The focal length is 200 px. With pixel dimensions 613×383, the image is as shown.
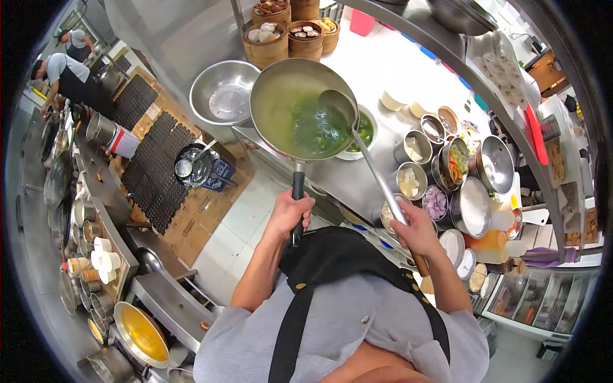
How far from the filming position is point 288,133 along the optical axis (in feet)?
1.67

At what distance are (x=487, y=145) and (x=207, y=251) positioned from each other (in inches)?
70.56

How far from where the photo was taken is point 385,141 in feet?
2.19

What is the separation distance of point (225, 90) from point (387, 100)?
61.7cm

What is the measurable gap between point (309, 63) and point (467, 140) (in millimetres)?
722

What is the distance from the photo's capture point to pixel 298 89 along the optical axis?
0.47m

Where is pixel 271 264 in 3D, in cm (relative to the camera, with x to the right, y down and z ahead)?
(-7.3, 15.6, 37.0)

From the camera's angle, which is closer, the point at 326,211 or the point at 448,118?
the point at 448,118

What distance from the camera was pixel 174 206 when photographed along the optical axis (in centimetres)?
134.5

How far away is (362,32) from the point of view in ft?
5.54

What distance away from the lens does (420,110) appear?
669 millimetres

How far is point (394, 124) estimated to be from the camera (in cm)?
69.7

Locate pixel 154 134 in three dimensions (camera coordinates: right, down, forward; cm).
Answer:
(-145.4, -49.5, 141.6)

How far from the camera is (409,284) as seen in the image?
0.26 metres

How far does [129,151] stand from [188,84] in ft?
5.11

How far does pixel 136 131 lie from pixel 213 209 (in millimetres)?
1301

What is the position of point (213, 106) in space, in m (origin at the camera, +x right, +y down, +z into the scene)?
(-0.322, -0.275, 0.583)

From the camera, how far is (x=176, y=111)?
149.6 cm

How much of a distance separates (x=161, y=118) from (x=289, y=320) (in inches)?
81.23
